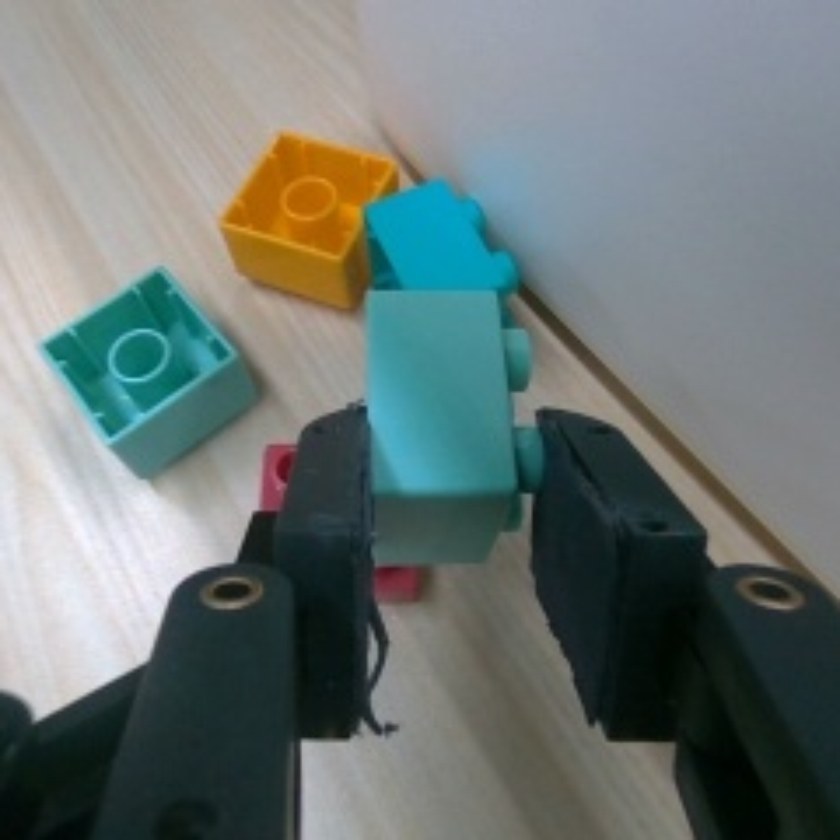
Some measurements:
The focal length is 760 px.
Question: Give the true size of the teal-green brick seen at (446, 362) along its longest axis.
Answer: 3.4 centimeters.

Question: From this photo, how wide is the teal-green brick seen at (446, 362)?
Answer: 1.6 centimeters.

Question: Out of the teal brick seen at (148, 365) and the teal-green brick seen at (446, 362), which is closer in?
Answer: The teal-green brick.

